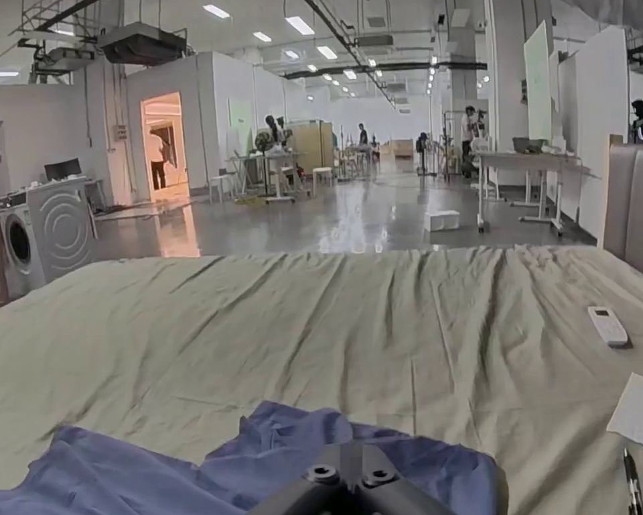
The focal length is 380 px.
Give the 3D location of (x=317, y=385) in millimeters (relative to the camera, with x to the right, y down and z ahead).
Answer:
(-8, 187, 535)

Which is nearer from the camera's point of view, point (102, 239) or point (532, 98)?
point (532, 98)

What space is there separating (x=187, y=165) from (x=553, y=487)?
7.880 metres

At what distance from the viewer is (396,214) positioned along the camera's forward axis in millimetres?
4304

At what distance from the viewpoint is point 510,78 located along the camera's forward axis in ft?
16.427

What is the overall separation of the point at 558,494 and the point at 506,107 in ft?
19.886

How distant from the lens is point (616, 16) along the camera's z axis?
83.9 centimetres

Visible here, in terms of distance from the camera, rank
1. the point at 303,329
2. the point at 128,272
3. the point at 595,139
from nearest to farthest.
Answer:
the point at 303,329 < the point at 128,272 < the point at 595,139

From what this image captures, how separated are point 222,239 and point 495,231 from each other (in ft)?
8.918

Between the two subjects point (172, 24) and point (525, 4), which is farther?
point (172, 24)

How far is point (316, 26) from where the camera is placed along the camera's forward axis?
7155 millimetres

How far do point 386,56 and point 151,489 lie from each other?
333.90 inches

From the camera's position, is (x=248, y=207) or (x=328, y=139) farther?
(x=328, y=139)

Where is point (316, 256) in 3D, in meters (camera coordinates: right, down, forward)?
(-0.016, -0.004, 1.180)

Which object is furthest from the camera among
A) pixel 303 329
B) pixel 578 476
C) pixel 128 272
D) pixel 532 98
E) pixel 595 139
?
pixel 532 98

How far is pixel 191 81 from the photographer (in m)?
6.876

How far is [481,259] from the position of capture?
102.2cm

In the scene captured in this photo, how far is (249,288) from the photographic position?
3.129 ft

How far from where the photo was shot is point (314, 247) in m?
3.325

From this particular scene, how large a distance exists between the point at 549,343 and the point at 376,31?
8469 millimetres

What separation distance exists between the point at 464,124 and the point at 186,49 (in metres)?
5.816

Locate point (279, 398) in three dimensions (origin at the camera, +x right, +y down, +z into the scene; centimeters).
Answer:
(-6.2, 19.9, 51.3)

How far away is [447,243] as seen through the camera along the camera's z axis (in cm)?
297.1
